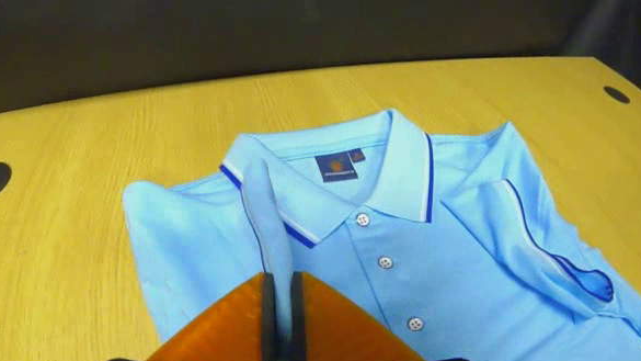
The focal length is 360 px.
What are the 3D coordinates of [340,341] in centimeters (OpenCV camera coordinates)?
(0.7, 5.7, 9.9)

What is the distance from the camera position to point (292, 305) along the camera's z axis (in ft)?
0.398

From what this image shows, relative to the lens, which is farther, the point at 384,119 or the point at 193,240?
the point at 384,119

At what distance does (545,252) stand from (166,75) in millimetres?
362

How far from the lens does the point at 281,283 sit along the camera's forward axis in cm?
13.9

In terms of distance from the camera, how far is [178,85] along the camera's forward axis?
31.9cm

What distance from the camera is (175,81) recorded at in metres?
0.315

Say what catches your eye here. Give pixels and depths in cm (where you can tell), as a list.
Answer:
- wooden tabletop (46,252): 17.6 cm
- sleeve (273,220)
- light-blue polo shirt (451,285): 19.0 cm

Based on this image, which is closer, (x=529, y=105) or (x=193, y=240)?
(x=193, y=240)

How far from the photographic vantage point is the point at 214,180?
0.753ft

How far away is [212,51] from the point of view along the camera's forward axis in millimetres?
300

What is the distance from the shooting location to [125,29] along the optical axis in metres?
0.251

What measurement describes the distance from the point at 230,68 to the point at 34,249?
0.259 metres

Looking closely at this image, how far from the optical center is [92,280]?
6.74 inches

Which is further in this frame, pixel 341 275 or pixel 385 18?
pixel 385 18

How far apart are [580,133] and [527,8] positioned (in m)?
0.210

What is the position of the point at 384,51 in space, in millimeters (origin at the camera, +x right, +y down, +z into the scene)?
(74, -161, 361)

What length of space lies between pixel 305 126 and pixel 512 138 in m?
0.176
